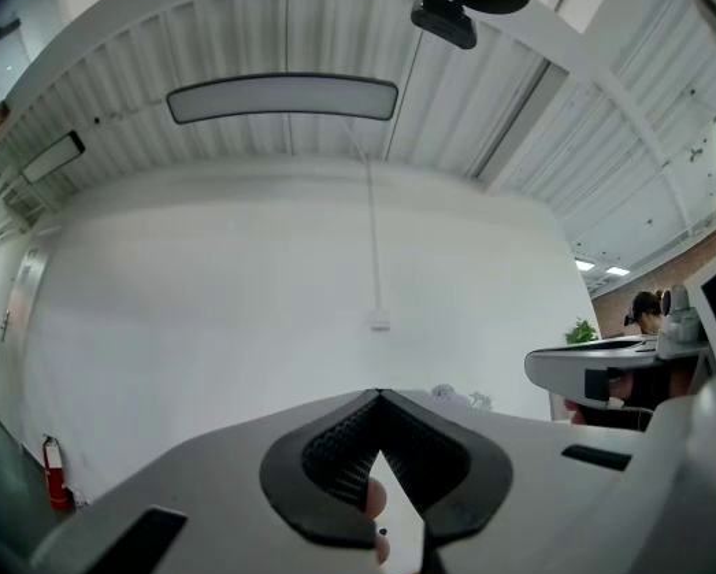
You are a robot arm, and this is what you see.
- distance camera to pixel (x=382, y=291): 103.1 centimetres
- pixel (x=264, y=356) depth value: 84.9 centimetres
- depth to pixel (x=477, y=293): 108.1 centimetres
